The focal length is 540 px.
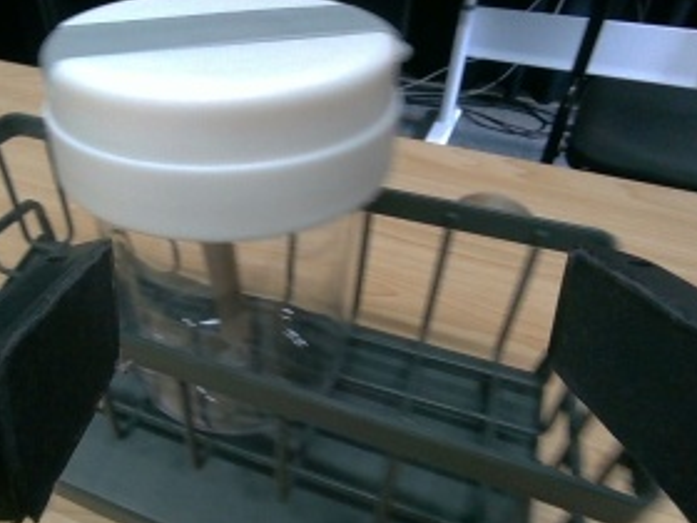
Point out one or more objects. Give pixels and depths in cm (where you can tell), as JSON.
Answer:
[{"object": "clear jar", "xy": [235, 322]}, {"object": "white lid", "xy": [220, 108], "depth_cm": 9.6}]

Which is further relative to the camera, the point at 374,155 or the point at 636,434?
the point at 374,155

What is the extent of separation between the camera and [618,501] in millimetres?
109

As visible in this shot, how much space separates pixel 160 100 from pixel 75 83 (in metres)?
0.022

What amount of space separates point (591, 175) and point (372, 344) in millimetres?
282

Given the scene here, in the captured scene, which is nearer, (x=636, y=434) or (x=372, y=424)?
(x=636, y=434)

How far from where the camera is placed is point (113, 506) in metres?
0.174

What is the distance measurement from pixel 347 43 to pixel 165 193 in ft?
0.172

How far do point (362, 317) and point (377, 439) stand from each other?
0.535ft

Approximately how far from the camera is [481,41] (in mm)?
1707

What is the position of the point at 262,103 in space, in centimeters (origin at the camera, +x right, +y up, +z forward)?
(-1.6, 2.9, 9.8)

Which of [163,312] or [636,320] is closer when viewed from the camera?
[636,320]

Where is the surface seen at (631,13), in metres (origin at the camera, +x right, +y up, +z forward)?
(0.825, 0.733, 1.682)

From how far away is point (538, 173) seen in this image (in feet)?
1.362

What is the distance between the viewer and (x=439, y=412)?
0.649ft

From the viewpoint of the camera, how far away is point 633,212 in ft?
1.252

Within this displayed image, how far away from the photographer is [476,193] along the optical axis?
0.385 m

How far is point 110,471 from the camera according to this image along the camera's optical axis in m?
0.182
